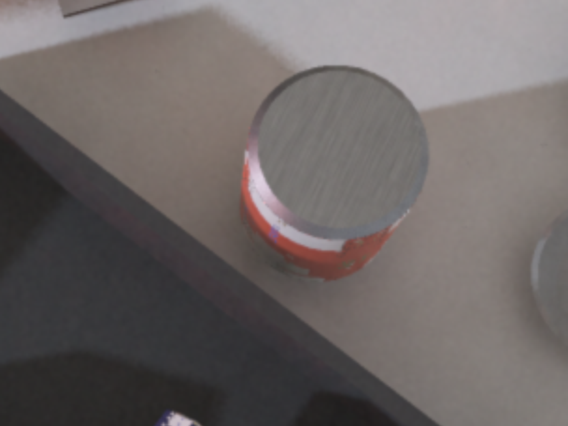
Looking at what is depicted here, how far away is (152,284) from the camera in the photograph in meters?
0.608

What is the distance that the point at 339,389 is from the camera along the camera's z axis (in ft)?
1.874

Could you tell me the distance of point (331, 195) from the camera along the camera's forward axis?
513 mm

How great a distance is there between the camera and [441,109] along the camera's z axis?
63.9 cm

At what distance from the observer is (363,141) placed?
518 millimetres

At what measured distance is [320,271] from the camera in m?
0.585
